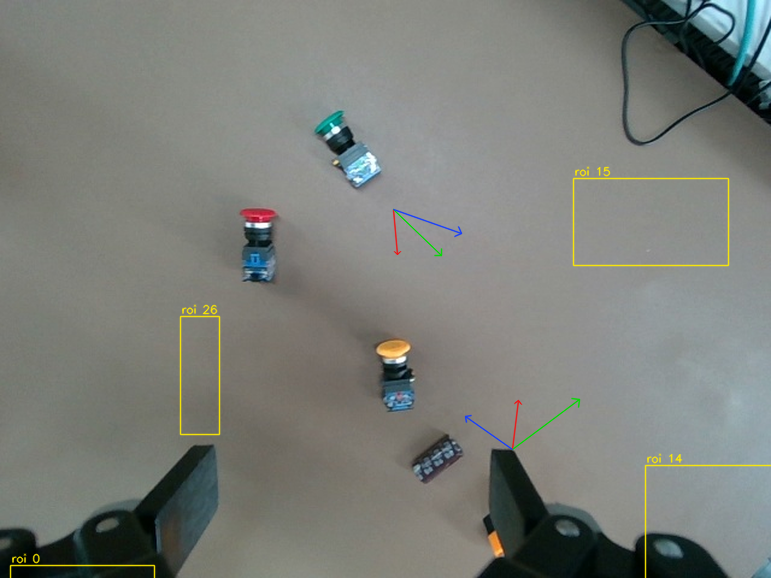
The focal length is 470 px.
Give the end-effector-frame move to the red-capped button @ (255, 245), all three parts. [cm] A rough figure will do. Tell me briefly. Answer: 13 centimetres to the left, 7 centimetres up and 36 centimetres forward in the gripper frame.
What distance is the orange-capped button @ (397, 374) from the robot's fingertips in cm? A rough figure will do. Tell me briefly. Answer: Around 39 centimetres, I'd say.
